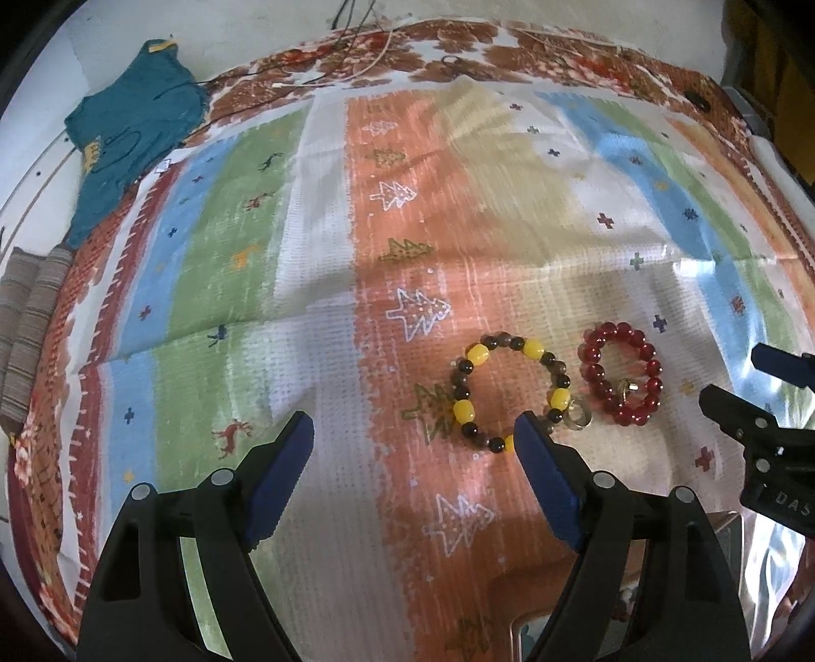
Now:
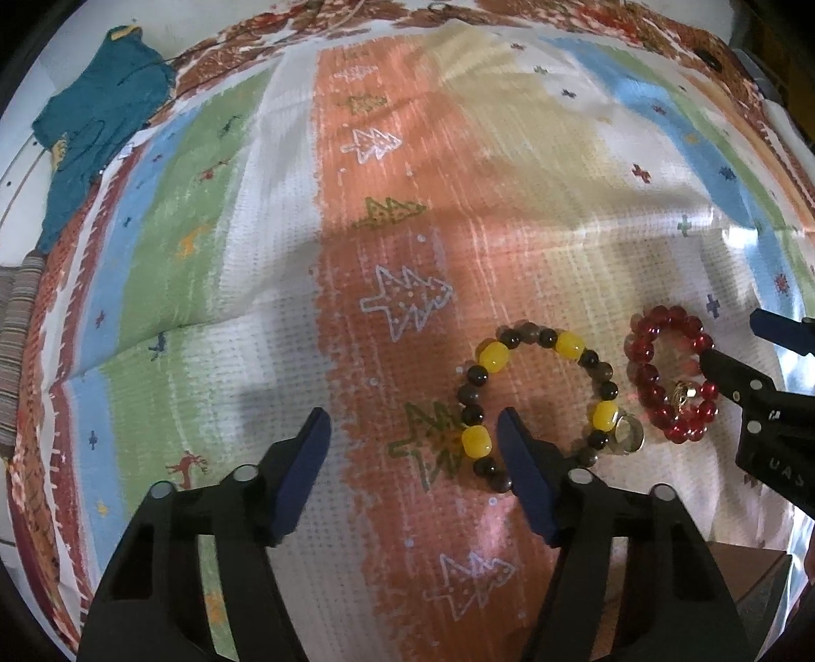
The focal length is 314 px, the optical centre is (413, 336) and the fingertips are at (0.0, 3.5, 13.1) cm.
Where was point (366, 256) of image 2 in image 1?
[390, 281]
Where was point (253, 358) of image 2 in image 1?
[303, 347]
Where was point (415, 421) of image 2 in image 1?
[421, 396]
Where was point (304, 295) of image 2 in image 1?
[346, 305]
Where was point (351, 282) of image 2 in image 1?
[379, 298]
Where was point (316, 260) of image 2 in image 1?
[354, 281]
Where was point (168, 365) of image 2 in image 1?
[228, 349]
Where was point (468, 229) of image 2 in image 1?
[463, 266]
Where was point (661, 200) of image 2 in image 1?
[618, 242]
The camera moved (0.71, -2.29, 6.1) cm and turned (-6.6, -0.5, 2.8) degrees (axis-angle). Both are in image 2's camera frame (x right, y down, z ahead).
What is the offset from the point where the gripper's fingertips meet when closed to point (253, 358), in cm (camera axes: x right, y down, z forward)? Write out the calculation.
In image 1: (303, 347)
Lens distortion: too large to triangulate
Depth ≈ 13.9 cm
Right of the camera ≈ -7.8 cm
Down from the camera ≈ 1.1 cm
Offset = (right, down, depth) − fingertips = (-7.8, 1.1, 13.9) − (0.0, 3.5, 13.1) = (-7.8, -2.4, 0.8) cm
Would closing now pinch that exact spot? no
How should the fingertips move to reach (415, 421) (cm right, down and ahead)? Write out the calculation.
In image 1: (421, 396)
Lens distortion: small
Without the rotation = (421, 396) rotated by (6.6, 0.5, -2.8) degrees = (426, 359)
Disparity in y = 359 − 421 = -62 px
Pixels from centre = 359 − 336 = 23 px
Depth = (focal length × move down − pixels from centre × move ahead) / disparity = (314 × (-2.29) − 23 × 6.1) / (-62) = (-719.06 − 140.3) / (-62) = -859.36 / (-62) = 13.9 cm
Right of the camera = (x − centre x) × depth / focal length = (415 − 413) × 13.9 / 314 = 0.1 cm
Down from the camera = (y − centre y) × depth / focal length = (421 − 336) × 13.9 / 314 = 3.8 cm
Offset = (right, down, depth) − fingertips = (0.1, 3.8, 13.9) − (0.0, 3.5, 13.1) = (0.1, 0.3, 0.8) cm
Would closing now pinch that exact spot? maybe
